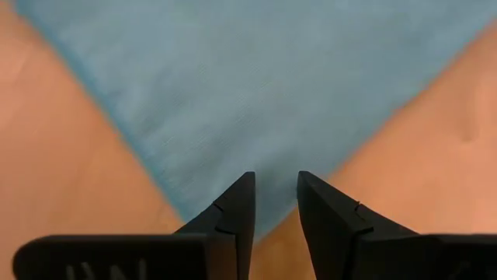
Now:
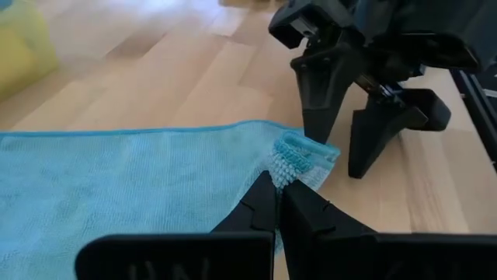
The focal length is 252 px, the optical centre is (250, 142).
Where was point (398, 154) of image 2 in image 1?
out of view
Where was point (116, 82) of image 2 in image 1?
out of view
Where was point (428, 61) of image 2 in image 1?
moved
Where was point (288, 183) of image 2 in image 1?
on the gripper
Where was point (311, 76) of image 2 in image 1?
out of view
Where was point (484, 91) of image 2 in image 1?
out of view
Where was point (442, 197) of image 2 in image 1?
out of view
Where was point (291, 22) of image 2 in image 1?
moved
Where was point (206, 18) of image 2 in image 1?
out of view
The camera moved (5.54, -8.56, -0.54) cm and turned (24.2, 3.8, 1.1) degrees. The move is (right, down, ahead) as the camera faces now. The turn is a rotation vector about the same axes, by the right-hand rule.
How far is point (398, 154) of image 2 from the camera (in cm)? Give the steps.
Match in image 1: out of view, so can't triangulate
Estimated depth ≈ 25.5 cm
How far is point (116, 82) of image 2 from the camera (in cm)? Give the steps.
Match in image 1: out of view, so can't triangulate
Estimated depth ≈ 29.9 cm
